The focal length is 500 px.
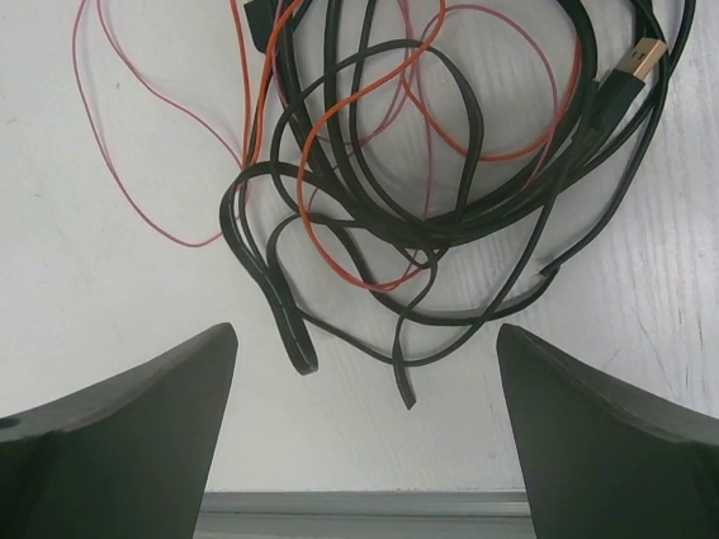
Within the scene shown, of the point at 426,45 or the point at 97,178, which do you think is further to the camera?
the point at 97,178

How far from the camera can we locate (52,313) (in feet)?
1.129

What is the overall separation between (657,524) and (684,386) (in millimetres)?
178

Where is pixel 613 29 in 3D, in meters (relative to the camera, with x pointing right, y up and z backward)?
(0.092, 0.087, -0.175)

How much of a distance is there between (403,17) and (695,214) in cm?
13.9

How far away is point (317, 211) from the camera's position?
24.3 centimetres

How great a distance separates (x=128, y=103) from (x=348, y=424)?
21.8 cm

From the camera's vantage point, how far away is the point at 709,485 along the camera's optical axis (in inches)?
2.20

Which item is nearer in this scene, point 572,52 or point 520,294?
point 572,52

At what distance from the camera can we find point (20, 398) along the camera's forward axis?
390 mm

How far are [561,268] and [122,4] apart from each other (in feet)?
0.833

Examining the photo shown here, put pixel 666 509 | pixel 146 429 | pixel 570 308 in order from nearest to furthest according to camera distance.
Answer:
pixel 666 509 → pixel 146 429 → pixel 570 308

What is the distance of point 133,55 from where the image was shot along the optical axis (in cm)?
26.1

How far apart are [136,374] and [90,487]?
0.095 feet

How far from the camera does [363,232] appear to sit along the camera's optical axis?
238 mm

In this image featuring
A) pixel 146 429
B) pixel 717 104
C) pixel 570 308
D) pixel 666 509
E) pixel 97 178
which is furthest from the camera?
pixel 97 178

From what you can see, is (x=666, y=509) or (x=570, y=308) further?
(x=570, y=308)

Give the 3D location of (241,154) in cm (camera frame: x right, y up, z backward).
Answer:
(-5.9, 5.9, -25.1)

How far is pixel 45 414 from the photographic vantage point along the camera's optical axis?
0.080m

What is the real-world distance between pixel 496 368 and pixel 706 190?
0.118 metres

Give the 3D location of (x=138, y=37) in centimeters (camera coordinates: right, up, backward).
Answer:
(-11.4, 12.1, -25.7)

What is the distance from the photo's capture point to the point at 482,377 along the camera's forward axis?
24.8 cm

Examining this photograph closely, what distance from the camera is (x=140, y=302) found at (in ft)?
1.025
